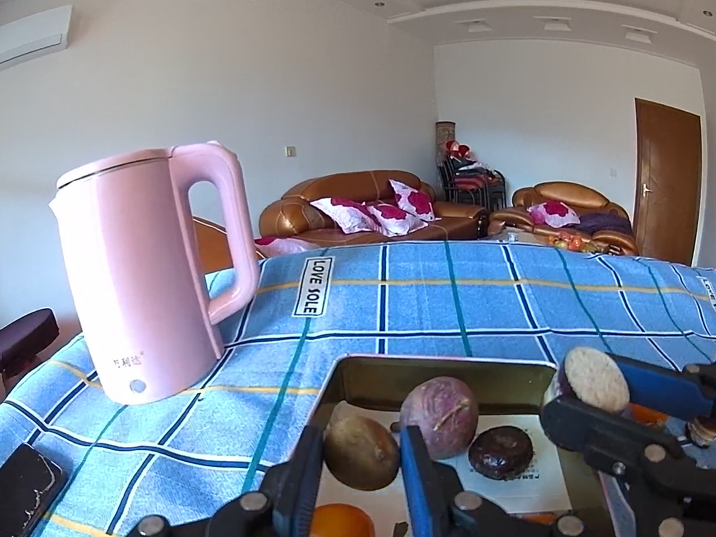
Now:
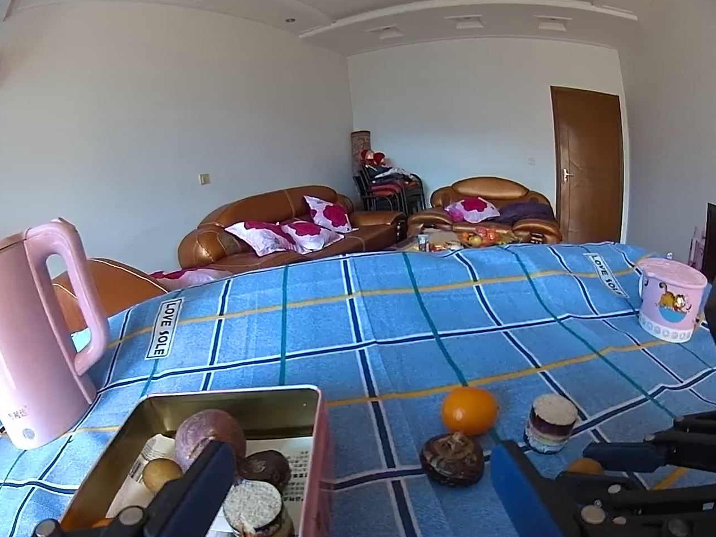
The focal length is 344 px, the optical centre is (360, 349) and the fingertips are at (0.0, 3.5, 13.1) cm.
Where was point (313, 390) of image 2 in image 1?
[548, 367]
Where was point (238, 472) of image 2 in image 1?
[485, 448]
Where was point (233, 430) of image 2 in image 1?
[474, 401]
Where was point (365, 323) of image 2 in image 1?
[536, 310]
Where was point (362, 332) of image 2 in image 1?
[535, 319]
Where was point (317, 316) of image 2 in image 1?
[489, 296]
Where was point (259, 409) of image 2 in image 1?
[480, 381]
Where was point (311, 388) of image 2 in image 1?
[545, 365]
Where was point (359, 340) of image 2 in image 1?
[535, 326]
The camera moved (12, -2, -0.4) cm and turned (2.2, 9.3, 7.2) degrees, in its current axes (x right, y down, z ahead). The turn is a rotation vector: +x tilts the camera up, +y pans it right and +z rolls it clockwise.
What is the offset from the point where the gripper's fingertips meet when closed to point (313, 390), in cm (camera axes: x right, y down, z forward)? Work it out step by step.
In image 1: (548, 367)
Lens distortion: too large to triangulate
Depth by eye ≈ 21.8 cm
Right of the camera = (x - centre x) × depth / focal length = (313 - 360) × 21.8 / 344 = -3.0 cm
Down from the camera = (y - centre y) × depth / focal length = (390 - 349) × 21.8 / 344 = 2.6 cm
From the fingertips = (right, down, depth) - fingertips = (-3.0, 2.6, 21.8) - (0.0, 3.5, 13.1) = (-3.0, -0.9, 8.7) cm
Between the fingers? no
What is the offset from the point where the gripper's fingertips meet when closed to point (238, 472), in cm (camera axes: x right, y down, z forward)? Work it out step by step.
In image 1: (485, 448)
Lens distortion: too large to triangulate
Depth by eye ≈ 18.7 cm
Right of the camera ≈ -7.3 cm
Down from the camera ≈ 7.3 cm
From the fingertips = (right, down, depth) - fingertips = (-7.3, 7.3, 18.7) - (0.0, 3.5, 13.1) = (-7.3, 3.8, 5.6) cm
Between the fingers? no
